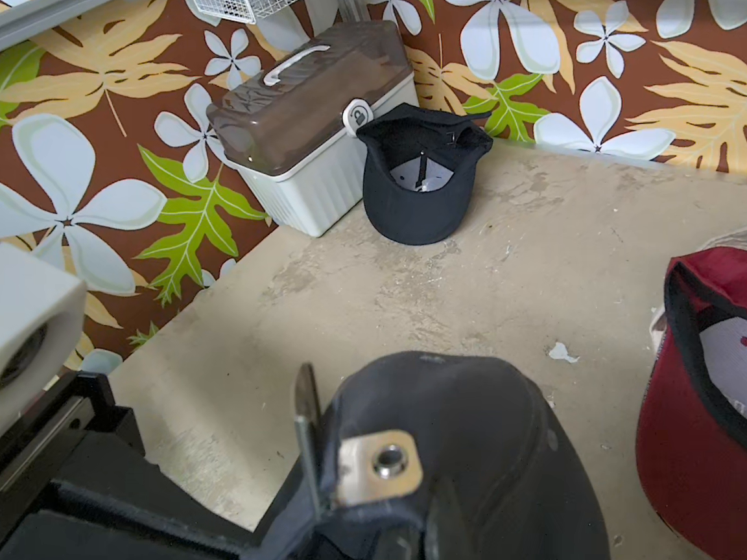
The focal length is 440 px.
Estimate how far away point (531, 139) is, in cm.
79.9
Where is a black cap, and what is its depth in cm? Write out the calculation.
Position in the image: (425, 146)
Endpoints: (404, 243), (429, 110)
Size in pixels = √((429 − 404)² + (243 − 110)²) = 135 px
Physical size ≈ 21.1 cm
Distance from the camera = focal length × physical size ÷ size in pixels = 440 × 21.1 ÷ 135 = 68.8 cm
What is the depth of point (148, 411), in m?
0.592
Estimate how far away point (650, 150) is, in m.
0.665
